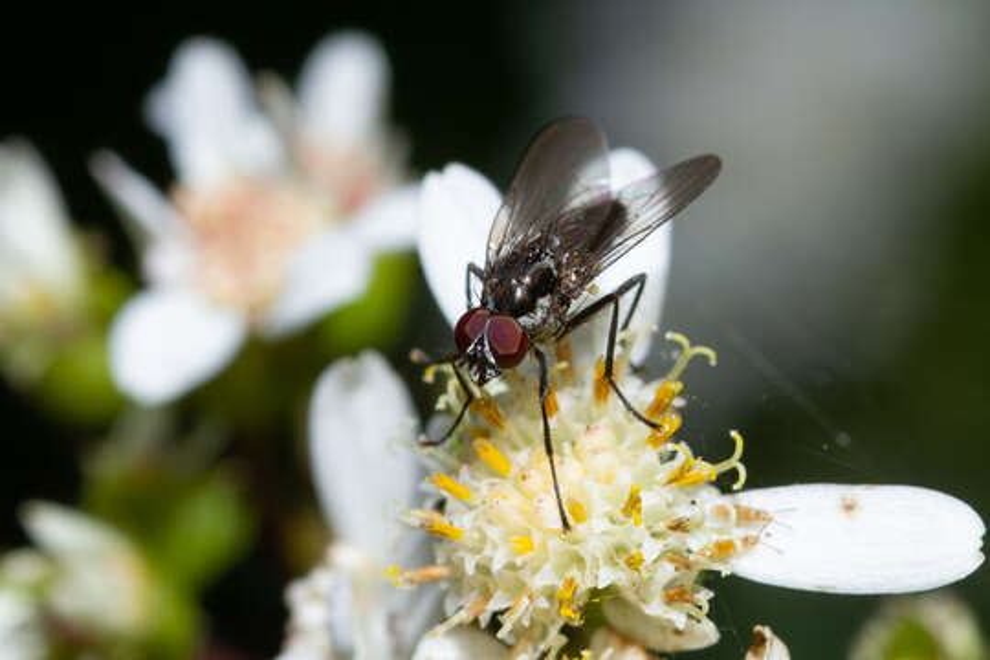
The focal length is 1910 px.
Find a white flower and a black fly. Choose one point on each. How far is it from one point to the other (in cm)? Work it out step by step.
White flower: pixel (255, 209), depth ≈ 5.7 cm
Black fly: pixel (561, 259), depth ≈ 4.0 cm
Offset in the image plane ≈ 0.9 cm
Depth offset = 5.7 - 4.0 = 1.7 cm
Straight-line distance = √(offset in the image plane² + depth offset²) = √(0.9² + 1.7²) = 1.9 cm
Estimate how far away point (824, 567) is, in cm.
3.6
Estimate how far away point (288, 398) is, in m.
0.052
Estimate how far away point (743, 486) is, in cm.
3.7
